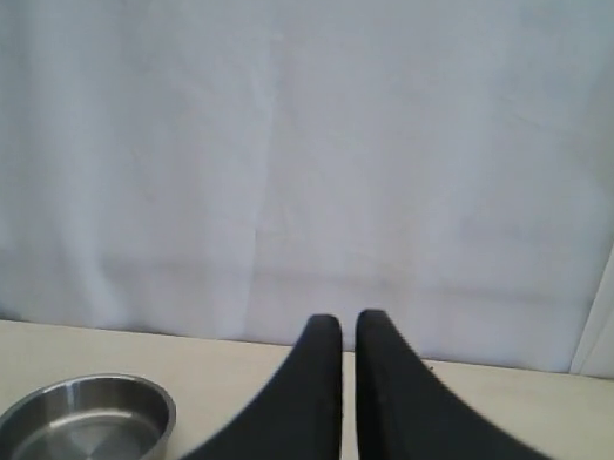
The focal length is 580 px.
Please estimate how far the spot at (407,171) lies from the spot at (445,377). (Unit: mm) Return JSON.
Answer: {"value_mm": 291}
Is the spot at (383,369) more remote from the camera than the spot at (361,162)? Return JSON.
Answer: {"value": false}
Between the spot at (383,369) and the spot at (361,162), what's the distance? (Unit: mm) Return JSON.
Answer: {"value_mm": 680}
Of the two, the spot at (445,377) and the spot at (532,19), which one is farther back? Return JSON.
Answer: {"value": "spot at (445,377)"}
What's the as-the-crow-flies distance from the spot at (532,19) to the spot at (410,4)? (Unit: mm) Return JSON.
Answer: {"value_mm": 144}
Tell me how far into the scene the spot at (410,4) sits, measured from the camera. (Unit: mm) Return JSON.
Answer: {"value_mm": 681}
How far is the spot at (155,40) from me, looking through this camera? (Unit: mm) Return JSON.
Answer: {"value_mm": 729}
